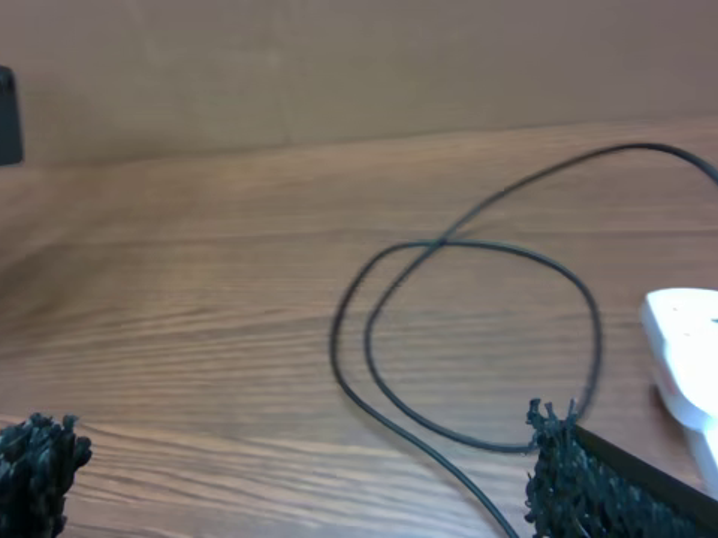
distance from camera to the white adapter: 312 millimetres
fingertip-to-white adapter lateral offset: Right 259 millimetres
